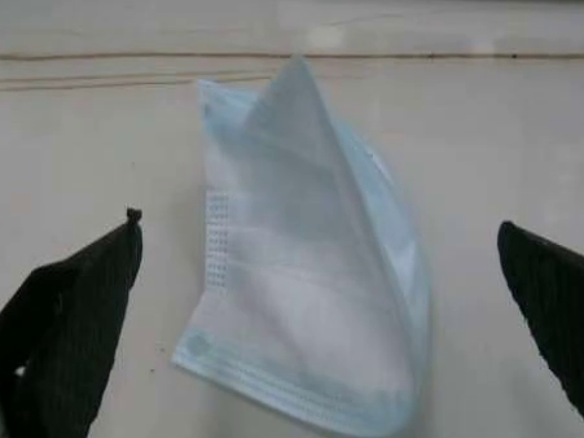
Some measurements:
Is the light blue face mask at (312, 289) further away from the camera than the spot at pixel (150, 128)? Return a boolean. false
